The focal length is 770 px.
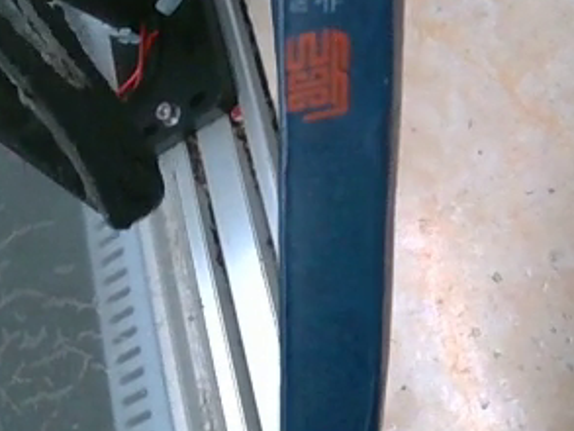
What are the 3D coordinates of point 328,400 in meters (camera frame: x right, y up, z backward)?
(0.004, -0.018, -0.073)

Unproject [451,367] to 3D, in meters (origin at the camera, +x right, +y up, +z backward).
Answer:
(0.064, -0.059, -0.295)

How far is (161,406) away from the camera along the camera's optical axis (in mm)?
383

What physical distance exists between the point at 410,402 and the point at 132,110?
220 mm

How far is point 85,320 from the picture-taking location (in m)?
0.430

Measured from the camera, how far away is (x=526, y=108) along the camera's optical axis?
0.976ft

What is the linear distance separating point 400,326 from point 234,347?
0.291 ft

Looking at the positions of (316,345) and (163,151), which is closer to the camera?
(316,345)

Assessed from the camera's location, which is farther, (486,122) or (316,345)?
(486,122)

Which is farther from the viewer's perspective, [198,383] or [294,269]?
[198,383]

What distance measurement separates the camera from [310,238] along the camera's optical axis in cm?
6.9

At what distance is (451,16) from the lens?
326 millimetres

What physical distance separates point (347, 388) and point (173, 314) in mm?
325

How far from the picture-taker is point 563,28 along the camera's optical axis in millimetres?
295

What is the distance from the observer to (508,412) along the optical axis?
27.8 cm

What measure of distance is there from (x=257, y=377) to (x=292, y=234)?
290 millimetres

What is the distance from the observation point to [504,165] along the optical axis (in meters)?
0.298
